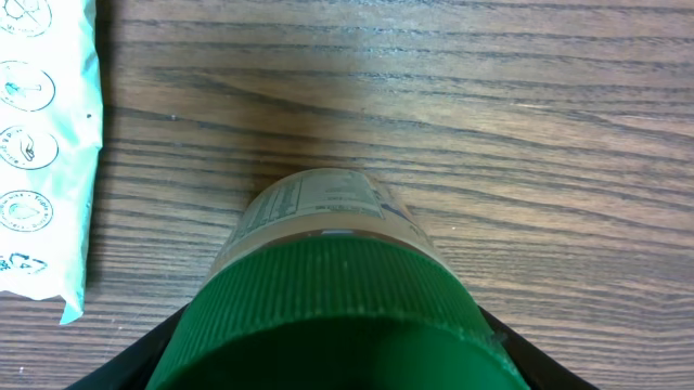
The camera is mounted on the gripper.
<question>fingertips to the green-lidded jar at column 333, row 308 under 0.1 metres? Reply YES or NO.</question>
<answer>YES.</answer>
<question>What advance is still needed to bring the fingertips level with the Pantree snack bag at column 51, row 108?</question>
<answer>0.024 metres.</answer>
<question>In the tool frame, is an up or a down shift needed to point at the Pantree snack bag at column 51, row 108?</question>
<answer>Up.</answer>
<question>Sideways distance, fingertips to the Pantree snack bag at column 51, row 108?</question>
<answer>Left by 0.080 metres.</answer>
